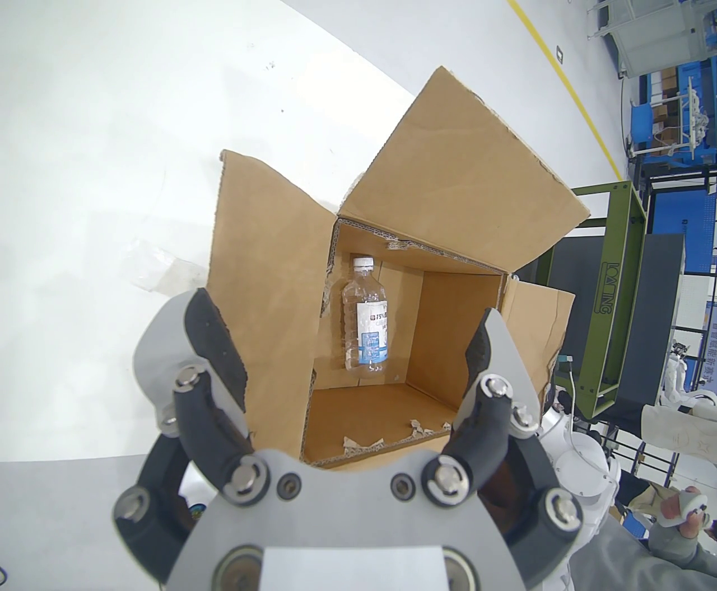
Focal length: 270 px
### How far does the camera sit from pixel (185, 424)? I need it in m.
0.071 m

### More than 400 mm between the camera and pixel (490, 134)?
no

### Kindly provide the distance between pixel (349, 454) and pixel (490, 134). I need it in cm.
31.1 cm

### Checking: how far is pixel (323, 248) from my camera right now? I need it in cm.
19.7 cm

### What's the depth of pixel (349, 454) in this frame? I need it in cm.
27.3 cm

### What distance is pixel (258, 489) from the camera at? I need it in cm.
5.6 cm

